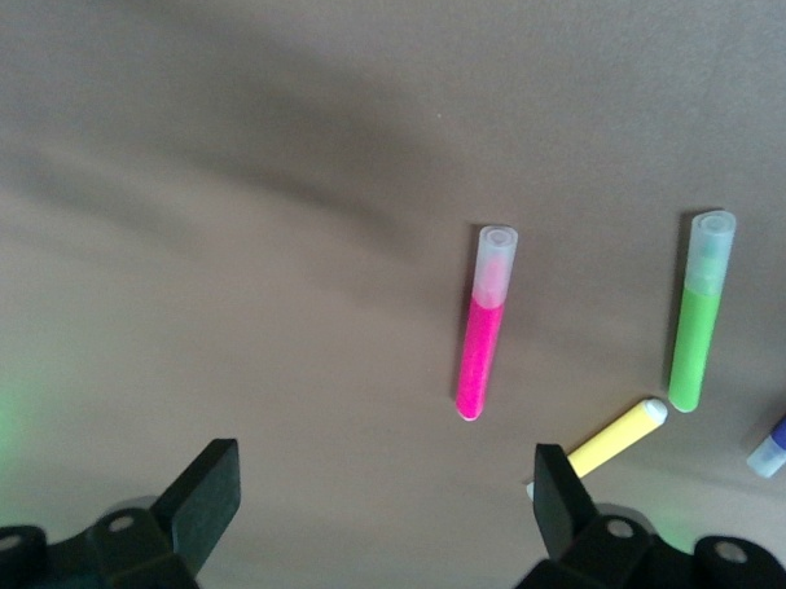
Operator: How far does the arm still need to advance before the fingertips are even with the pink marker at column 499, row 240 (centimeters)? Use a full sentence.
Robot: In the gripper's forward direction, the gap from the tips to the pink marker at column 499, row 240 measures 4.6 cm.
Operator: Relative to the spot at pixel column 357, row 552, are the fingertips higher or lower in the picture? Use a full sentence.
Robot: The fingertips are higher in the picture.
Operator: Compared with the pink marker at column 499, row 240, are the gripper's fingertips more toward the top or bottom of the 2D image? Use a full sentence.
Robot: The gripper's fingertips are nearer the bottom of the 2D image than the pink marker at column 499, row 240.
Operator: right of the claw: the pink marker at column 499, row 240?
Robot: yes
